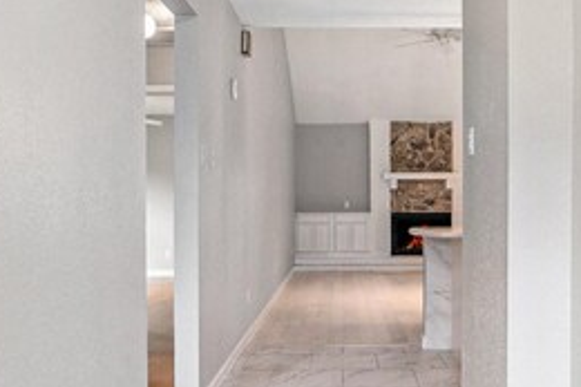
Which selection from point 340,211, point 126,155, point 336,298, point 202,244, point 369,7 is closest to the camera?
point 126,155

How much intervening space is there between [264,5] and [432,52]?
5090 millimetres

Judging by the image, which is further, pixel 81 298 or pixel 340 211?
pixel 340 211

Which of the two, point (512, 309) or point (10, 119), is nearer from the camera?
point (10, 119)

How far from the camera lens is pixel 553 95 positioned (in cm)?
217

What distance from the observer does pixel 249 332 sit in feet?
17.4

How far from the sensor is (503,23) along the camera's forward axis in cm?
227

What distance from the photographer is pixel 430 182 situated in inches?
415

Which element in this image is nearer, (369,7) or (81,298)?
(81,298)

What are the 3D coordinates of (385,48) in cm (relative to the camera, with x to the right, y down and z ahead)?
(134, -199, 940)

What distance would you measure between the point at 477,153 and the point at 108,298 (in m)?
1.50

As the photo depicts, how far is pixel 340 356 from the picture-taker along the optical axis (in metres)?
4.68

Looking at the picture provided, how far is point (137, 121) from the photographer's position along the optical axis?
2559mm

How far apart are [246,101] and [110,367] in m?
3.53

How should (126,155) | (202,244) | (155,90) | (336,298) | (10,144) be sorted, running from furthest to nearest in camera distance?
(336,298), (155,90), (202,244), (126,155), (10,144)

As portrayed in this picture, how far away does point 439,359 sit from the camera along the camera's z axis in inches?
179

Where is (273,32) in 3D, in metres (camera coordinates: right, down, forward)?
(-0.16, -1.81, 7.88)

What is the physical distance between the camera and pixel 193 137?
3634 mm

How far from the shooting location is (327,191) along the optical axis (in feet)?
35.9

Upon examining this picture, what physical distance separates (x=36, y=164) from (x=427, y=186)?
924 cm

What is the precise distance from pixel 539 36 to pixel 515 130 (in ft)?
1.03

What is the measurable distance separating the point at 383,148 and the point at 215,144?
6659 mm

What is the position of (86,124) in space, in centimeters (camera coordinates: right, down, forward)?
(-59, -20, 208)
